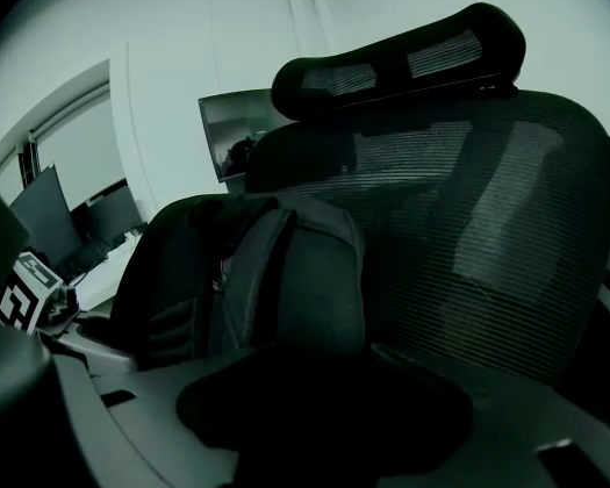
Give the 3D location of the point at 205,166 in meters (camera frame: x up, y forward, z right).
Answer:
(0.429, 0.871, -0.548)

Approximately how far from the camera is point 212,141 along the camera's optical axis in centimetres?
68.3

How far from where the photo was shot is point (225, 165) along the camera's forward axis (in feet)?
2.48

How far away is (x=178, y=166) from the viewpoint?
0.81m

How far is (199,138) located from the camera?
0.82 m

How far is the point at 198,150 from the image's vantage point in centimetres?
83.2

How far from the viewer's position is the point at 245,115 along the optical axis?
69.5 cm

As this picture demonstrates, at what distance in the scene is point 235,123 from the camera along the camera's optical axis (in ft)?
2.27

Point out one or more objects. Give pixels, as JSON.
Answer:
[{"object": "bag", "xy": [291, 284]}, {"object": "chair", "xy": [489, 214]}]

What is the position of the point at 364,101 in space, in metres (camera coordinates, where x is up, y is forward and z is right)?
(0.205, 0.208, 0.080)

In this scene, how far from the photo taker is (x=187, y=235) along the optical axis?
16.7cm
